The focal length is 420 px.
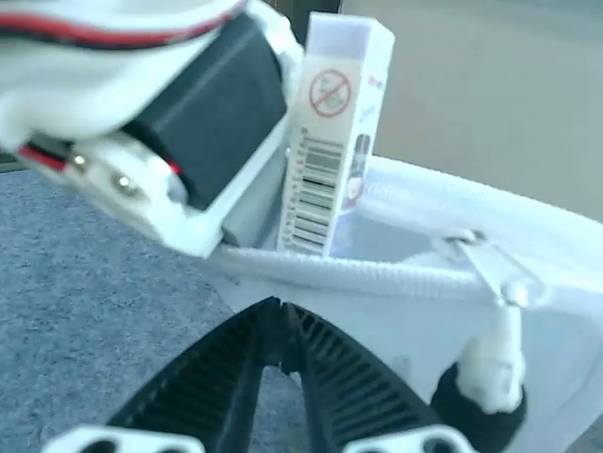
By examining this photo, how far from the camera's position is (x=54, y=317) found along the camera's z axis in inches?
12.57

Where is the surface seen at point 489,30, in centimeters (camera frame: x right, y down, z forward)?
(17.9, -19.9, 43.3)

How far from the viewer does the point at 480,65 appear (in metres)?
0.45

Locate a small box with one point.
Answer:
(330, 142)

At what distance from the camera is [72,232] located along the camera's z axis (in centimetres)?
40.7

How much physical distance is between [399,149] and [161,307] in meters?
0.38

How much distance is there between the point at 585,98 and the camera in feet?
1.23

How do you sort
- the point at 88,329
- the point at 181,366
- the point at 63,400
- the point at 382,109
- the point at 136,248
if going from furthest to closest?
the point at 382,109, the point at 136,248, the point at 88,329, the point at 63,400, the point at 181,366

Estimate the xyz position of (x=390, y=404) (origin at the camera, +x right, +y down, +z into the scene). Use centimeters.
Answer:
(1.6, 3.6, 8.6)

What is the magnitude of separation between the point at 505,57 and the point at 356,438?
445 mm

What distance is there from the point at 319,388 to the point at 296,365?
0.065 ft

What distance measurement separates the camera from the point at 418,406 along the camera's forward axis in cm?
8.5

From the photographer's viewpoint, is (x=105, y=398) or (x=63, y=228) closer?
(x=105, y=398)

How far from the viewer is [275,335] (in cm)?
11.3

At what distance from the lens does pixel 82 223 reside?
16.61 inches

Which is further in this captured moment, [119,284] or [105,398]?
[119,284]

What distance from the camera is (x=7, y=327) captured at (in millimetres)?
307

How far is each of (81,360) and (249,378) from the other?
0.25 metres
